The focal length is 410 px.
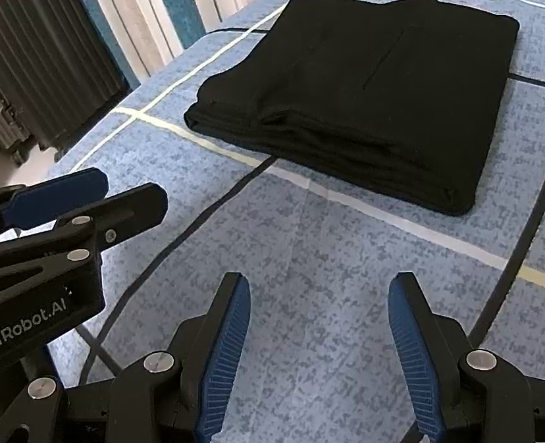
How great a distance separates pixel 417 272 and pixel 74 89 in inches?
52.21

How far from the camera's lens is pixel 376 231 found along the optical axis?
0.203 meters

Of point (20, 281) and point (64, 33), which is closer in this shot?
point (20, 281)

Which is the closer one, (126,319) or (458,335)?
(458,335)

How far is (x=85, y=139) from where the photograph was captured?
35.9 centimetres

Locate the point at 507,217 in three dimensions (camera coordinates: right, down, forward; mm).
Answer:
(119, 0, 183)

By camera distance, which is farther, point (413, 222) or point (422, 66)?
point (422, 66)

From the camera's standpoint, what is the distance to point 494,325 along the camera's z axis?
15.4 cm

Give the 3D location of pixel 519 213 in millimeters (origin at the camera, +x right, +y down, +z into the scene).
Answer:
(126, -2, 181)

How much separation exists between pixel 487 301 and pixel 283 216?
0.118 m

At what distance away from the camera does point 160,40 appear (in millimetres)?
977

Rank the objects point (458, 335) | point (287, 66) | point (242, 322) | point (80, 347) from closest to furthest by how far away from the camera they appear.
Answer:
1. point (458, 335)
2. point (242, 322)
3. point (80, 347)
4. point (287, 66)

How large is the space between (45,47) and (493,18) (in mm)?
1256

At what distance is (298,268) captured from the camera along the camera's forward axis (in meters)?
0.204

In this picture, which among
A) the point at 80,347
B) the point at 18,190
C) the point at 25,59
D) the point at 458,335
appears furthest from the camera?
the point at 25,59

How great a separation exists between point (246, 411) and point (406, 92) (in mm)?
195

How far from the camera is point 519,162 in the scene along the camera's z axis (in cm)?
19.9

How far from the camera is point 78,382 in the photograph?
205 millimetres

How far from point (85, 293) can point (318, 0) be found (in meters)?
0.324

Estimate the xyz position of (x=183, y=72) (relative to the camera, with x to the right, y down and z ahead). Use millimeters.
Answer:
(-92, -147, 383)

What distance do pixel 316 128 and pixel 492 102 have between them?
0.354 ft

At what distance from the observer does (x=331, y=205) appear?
0.222m

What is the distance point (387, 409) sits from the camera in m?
0.149
